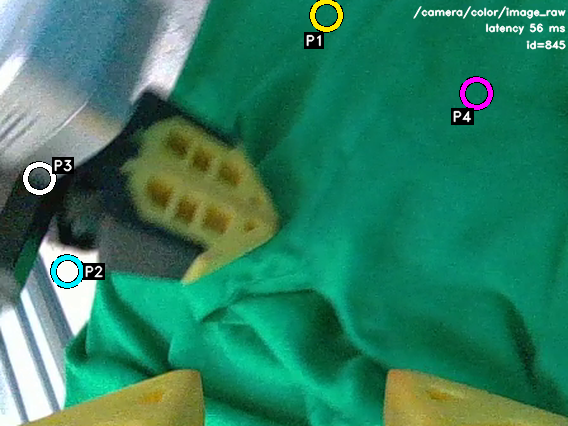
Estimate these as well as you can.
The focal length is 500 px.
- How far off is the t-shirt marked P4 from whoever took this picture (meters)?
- 0.193 m
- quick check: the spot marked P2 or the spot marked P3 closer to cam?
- The spot marked P3
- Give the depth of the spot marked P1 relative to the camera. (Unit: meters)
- 0.256 m
